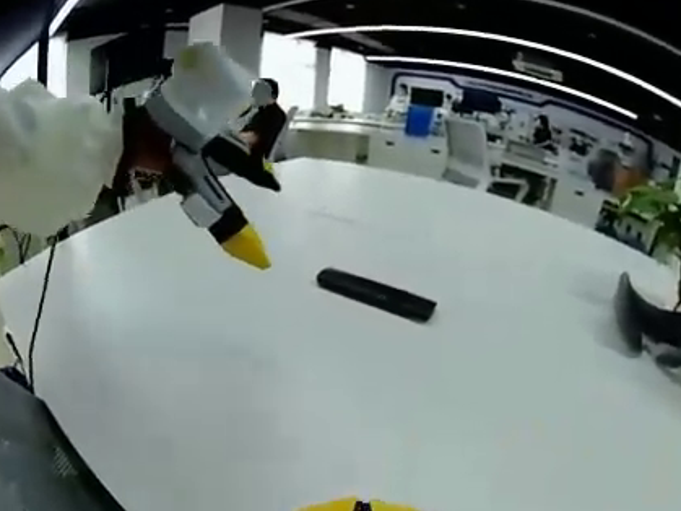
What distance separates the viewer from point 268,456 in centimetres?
21.2

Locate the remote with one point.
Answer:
[376, 295]

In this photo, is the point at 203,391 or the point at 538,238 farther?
the point at 538,238

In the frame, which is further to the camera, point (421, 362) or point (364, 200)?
point (364, 200)

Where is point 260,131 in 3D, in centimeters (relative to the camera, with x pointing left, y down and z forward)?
(52.1, -84.3, 213.2)

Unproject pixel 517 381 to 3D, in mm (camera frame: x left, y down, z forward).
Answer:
(-177, 119, 291)

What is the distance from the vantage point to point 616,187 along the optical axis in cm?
210.8

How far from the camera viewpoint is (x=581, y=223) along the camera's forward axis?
2.126m

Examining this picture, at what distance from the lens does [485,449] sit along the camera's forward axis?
21.9 centimetres

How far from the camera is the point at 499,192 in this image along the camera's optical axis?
6.548ft

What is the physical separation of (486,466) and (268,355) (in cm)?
22.0

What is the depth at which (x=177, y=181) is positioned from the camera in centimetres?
25.9

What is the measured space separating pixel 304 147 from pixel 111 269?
3.112 metres

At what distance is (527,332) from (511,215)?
574 mm

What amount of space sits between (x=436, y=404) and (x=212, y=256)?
39.7cm

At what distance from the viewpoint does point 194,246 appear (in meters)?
0.548

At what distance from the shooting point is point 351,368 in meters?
0.302

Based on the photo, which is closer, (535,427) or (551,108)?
(535,427)
